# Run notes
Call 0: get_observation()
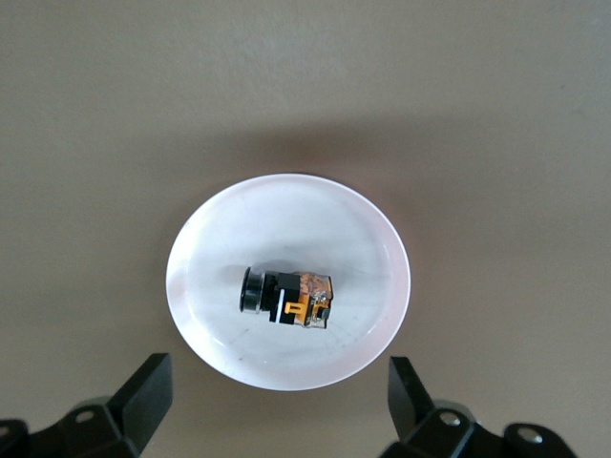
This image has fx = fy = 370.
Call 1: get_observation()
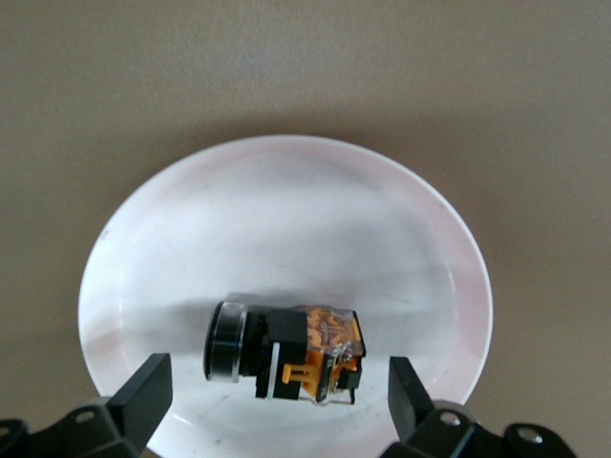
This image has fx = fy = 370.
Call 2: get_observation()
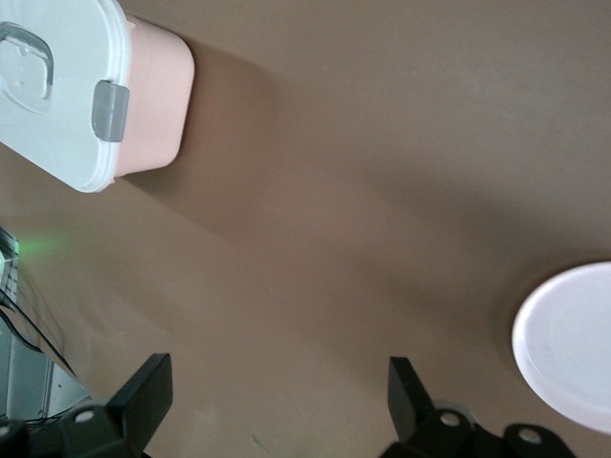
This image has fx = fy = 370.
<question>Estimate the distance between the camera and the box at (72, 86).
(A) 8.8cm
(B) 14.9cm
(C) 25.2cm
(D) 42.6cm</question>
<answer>(D)</answer>
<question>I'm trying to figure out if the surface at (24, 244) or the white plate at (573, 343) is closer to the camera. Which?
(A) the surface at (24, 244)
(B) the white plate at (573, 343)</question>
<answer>(B)</answer>
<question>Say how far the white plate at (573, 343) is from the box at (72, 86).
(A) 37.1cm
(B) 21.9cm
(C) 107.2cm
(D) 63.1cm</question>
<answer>(D)</answer>
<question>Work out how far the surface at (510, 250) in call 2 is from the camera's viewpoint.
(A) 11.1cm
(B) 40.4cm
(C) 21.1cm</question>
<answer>(B)</answer>
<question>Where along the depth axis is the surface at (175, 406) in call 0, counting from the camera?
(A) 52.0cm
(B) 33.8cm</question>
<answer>(B)</answer>
